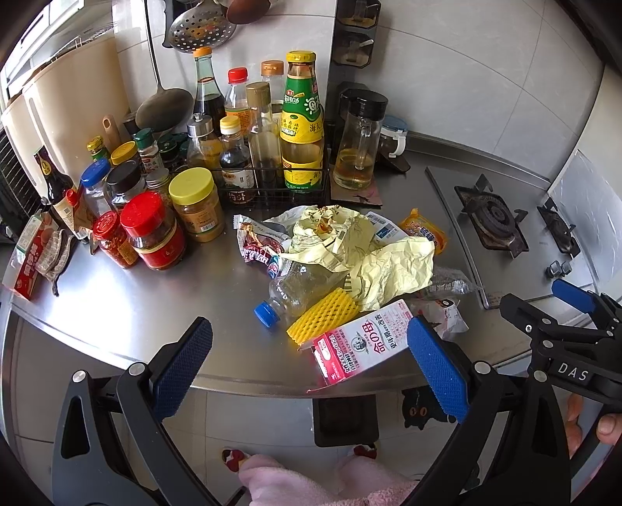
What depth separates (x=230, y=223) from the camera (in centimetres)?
40.7

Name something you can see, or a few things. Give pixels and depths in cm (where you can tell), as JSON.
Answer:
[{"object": "red-lidded jars", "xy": [156, 238], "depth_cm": 28.2}, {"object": "steel worktop", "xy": [117, 296], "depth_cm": 30.3}, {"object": "red snack wrapper", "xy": [257, 249], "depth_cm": 34.5}, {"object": "yellow foam net", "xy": [323, 315]}, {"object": "squashed clear bottle", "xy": [299, 290]}]

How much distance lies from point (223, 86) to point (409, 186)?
0.449m

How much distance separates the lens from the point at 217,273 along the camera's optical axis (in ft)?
1.142

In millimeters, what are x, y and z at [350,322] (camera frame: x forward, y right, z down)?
(288, 50, 89)

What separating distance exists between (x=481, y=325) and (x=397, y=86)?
0.563m

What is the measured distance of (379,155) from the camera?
0.514m

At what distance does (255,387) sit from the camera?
0.855ft

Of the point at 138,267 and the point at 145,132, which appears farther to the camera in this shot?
the point at 138,267

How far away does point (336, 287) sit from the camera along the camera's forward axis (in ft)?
1.127

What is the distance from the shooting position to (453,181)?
1.726ft

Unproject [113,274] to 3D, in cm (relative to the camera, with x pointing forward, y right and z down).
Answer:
(32.4, -35.9, 4.4)

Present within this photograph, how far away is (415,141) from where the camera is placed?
582mm

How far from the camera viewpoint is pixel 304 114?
0.934 feet

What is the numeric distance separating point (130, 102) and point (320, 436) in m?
1.008

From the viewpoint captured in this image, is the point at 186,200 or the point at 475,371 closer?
the point at 475,371

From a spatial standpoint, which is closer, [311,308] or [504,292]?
[311,308]

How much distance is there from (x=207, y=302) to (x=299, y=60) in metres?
0.349
